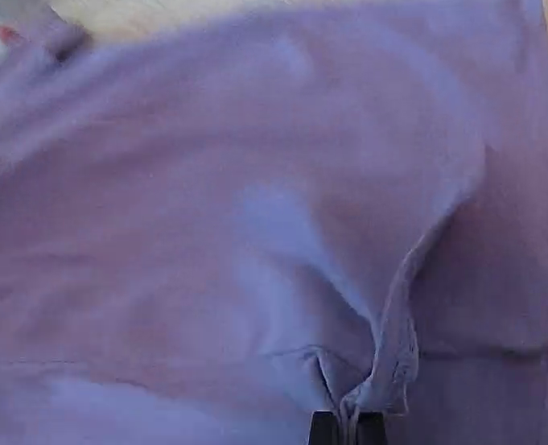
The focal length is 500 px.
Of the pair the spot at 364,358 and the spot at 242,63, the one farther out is the spot at 242,63.
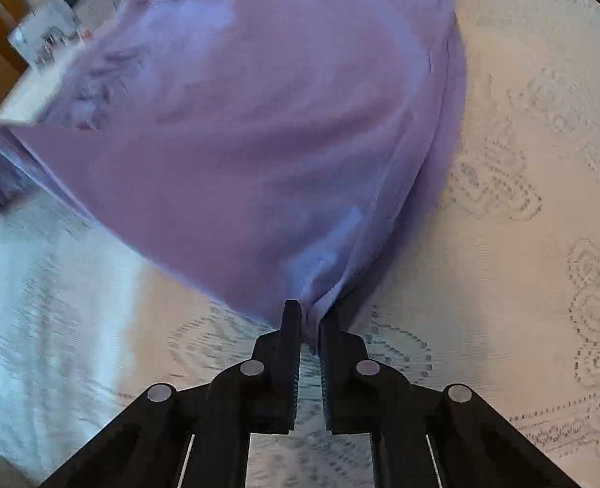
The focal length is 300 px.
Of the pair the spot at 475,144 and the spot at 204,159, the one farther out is the spot at 204,159.
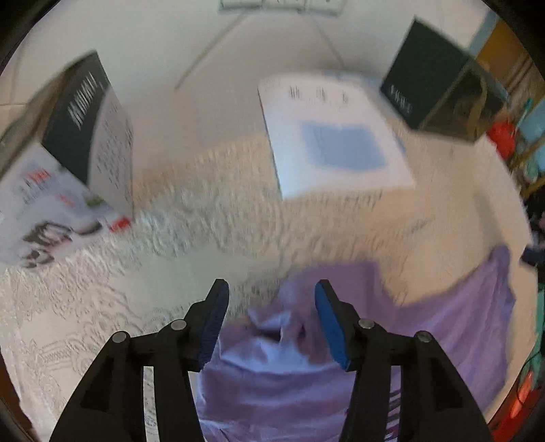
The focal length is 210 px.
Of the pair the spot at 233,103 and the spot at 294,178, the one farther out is the spot at 233,103.
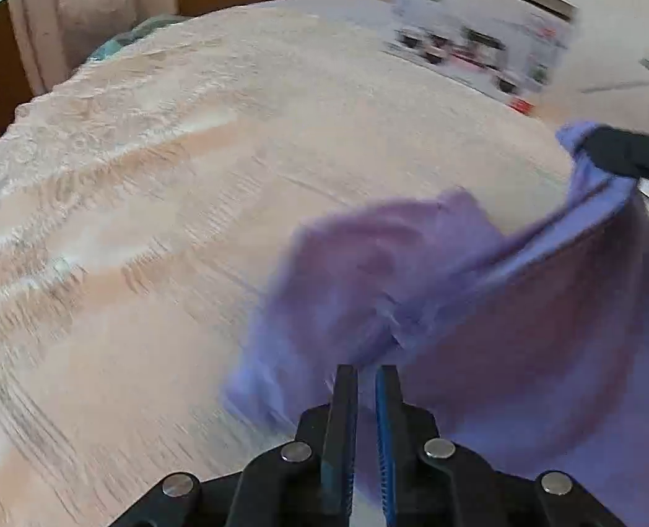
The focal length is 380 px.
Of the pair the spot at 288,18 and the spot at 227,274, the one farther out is the spot at 288,18.
